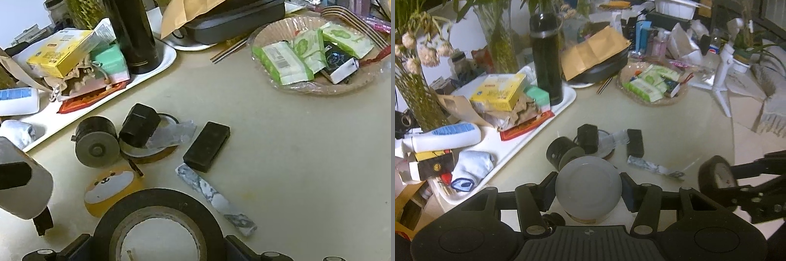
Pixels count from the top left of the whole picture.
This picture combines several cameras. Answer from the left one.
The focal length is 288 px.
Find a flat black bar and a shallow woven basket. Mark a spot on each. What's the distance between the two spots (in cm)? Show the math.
Flat black bar: at (206, 146), depth ≈ 33.8 cm
Shallow woven basket: at (312, 89), depth ≈ 34.7 cm
Offset in the image plane ≈ 17.7 cm
Depth offset = 34.7 - 33.8 = 0.9 cm
Straight-line distance = √(offset in the image plane² + depth offset²) = √(17.7² + 0.9²) = 17.7 cm
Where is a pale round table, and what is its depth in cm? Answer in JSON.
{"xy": [316, 173], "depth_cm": 28.9}
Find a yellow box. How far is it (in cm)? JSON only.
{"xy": [61, 53], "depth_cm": 43.0}
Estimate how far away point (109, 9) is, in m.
0.416
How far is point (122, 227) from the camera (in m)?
0.141
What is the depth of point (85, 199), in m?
0.306
